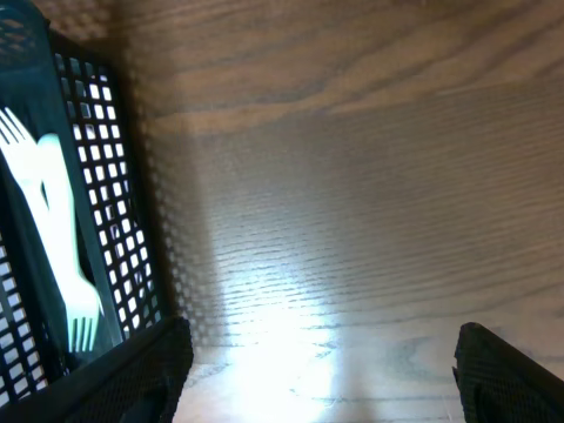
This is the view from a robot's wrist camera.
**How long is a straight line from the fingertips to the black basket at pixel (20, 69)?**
301 mm

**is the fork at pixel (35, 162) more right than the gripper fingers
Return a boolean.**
false

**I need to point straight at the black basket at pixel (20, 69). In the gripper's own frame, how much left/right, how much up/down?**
left: 212 mm, up: 51 mm

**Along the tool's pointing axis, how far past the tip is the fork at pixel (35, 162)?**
189 mm

